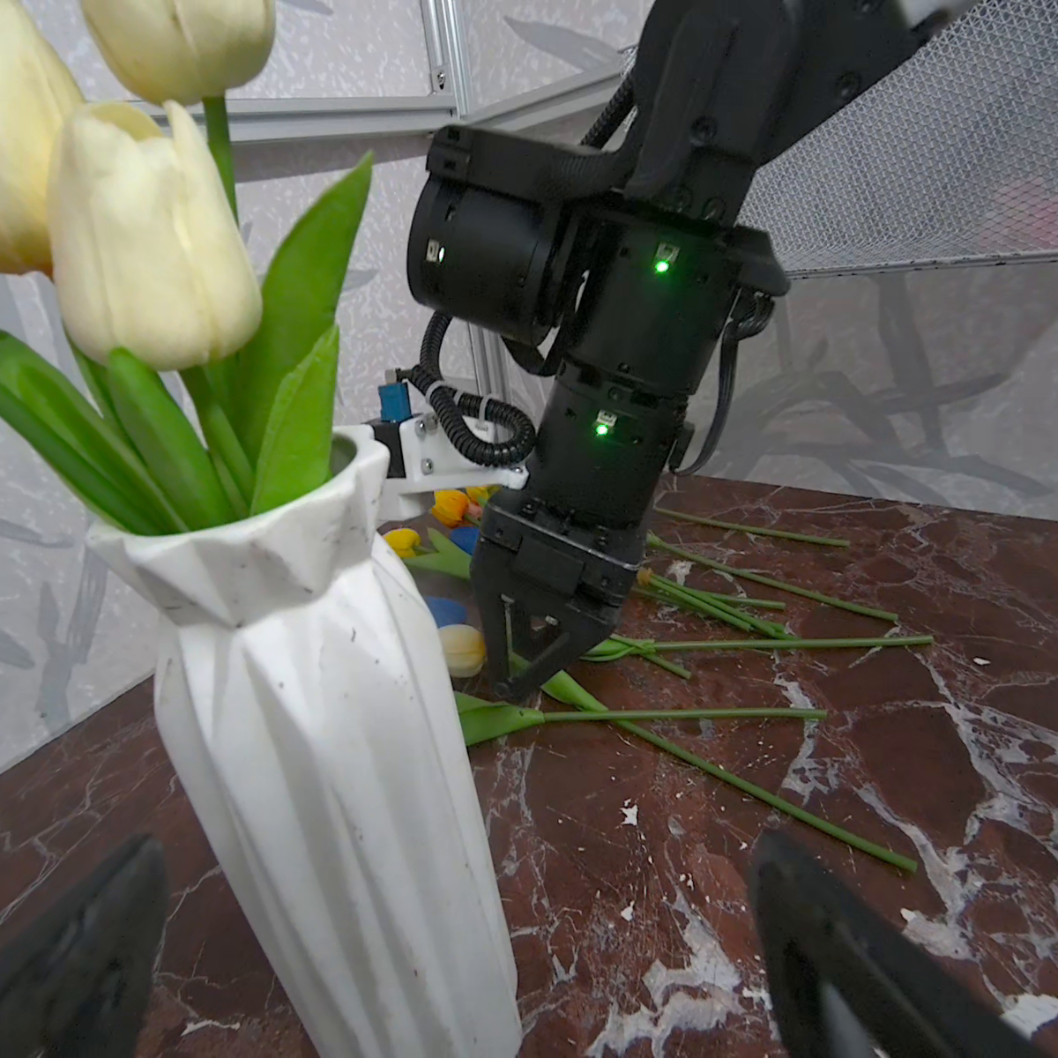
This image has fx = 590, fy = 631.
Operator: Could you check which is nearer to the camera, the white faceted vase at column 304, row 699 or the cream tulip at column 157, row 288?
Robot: The cream tulip.
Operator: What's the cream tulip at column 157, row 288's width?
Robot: 3.1cm.
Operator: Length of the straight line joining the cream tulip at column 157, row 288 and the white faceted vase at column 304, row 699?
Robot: 8.5cm.
